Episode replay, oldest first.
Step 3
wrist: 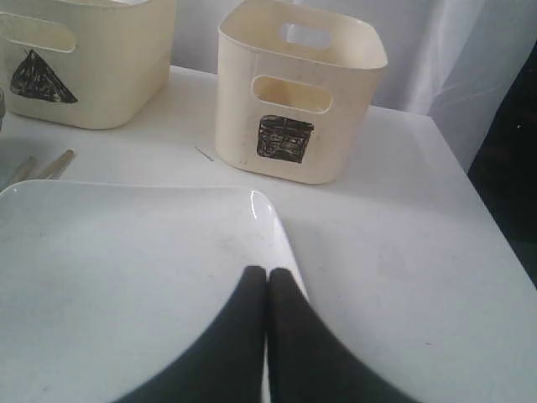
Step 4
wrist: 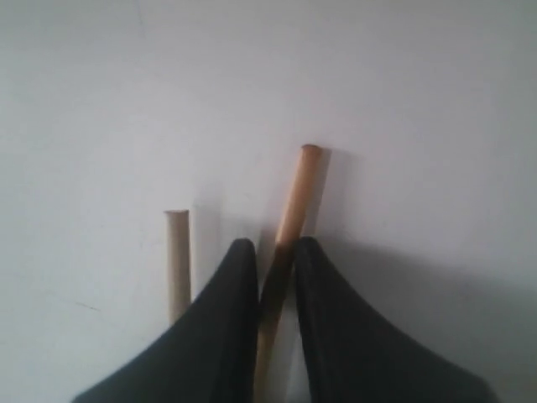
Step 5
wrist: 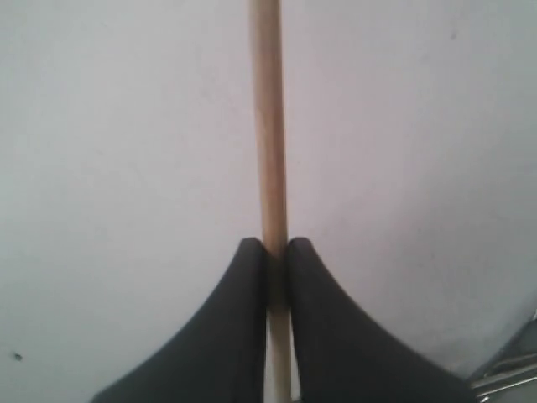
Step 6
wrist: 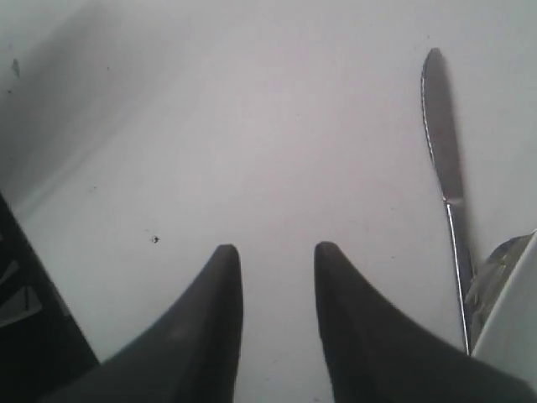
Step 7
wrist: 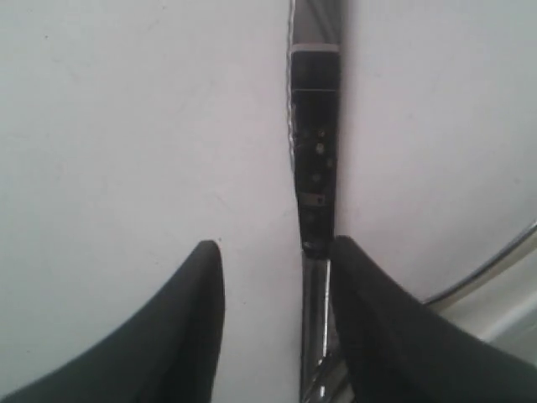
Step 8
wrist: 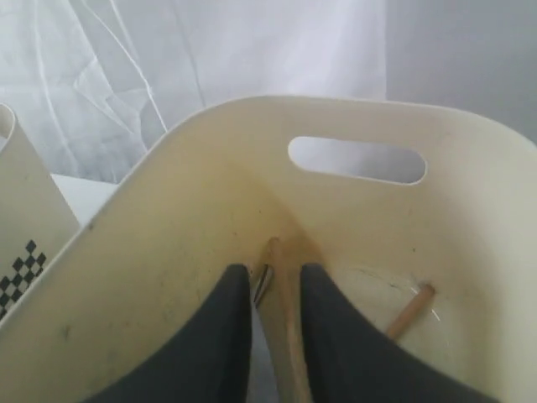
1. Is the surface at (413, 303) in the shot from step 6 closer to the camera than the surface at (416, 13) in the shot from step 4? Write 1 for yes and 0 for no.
0
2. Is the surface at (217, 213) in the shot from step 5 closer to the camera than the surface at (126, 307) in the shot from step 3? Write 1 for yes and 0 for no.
1
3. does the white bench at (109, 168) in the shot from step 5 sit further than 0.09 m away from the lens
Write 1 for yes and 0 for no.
1
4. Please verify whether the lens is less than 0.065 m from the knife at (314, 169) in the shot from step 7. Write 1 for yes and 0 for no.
0
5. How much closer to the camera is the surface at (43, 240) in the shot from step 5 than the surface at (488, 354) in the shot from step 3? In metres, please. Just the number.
0.133
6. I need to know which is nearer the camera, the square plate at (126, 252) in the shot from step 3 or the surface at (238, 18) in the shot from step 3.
square plate at (126, 252) in the shot from step 3
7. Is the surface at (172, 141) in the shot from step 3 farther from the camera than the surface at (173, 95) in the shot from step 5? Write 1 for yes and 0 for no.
1
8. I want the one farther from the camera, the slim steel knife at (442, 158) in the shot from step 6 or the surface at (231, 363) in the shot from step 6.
slim steel knife at (442, 158) in the shot from step 6
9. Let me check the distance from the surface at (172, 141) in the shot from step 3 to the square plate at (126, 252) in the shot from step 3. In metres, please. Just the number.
0.194
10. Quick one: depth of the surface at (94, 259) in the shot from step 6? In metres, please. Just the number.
0.295
